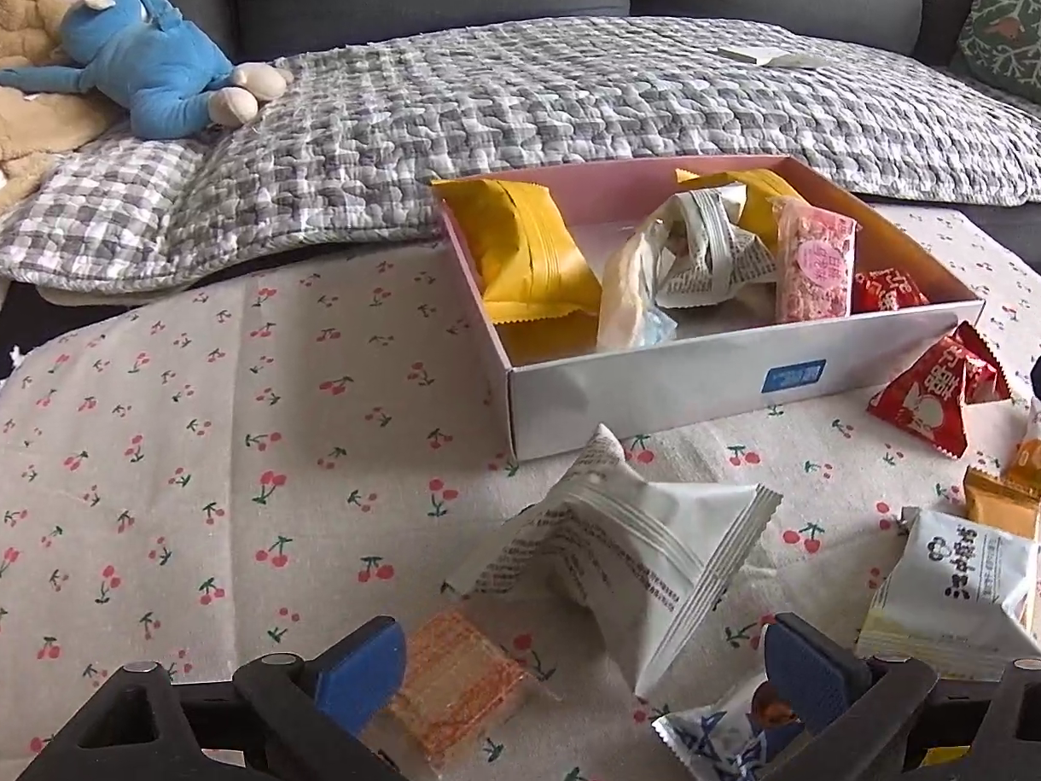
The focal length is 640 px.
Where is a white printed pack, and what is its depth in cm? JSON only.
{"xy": [640, 552], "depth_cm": 18.6}
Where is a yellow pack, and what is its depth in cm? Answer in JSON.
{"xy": [532, 267], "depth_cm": 28.8}
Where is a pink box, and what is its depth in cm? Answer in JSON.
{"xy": [725, 364], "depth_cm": 25.2}
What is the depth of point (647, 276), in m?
0.296
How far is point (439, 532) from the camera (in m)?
0.240
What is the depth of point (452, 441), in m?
0.272
